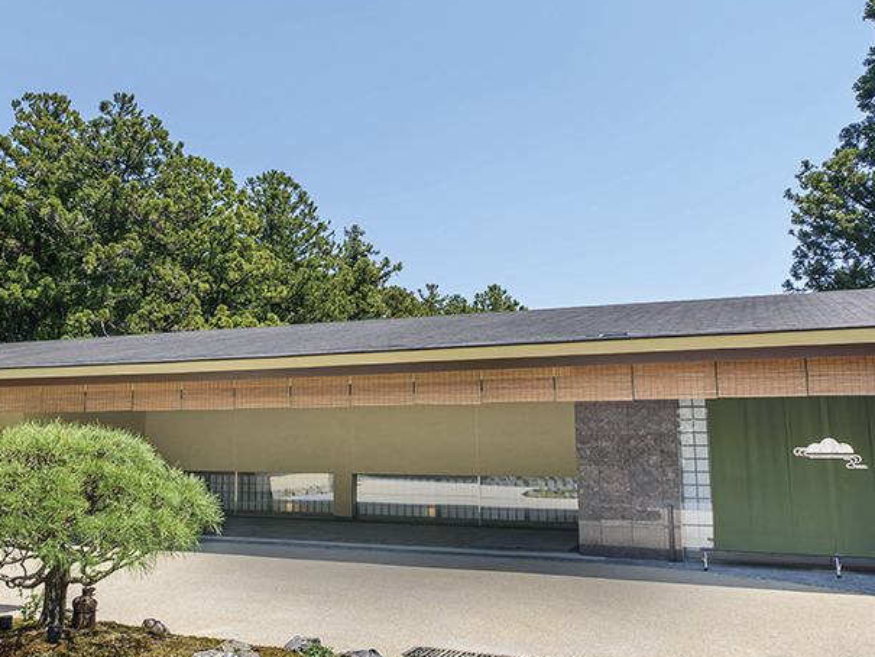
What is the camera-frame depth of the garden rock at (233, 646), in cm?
697.3
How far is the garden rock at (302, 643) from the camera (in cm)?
715.2
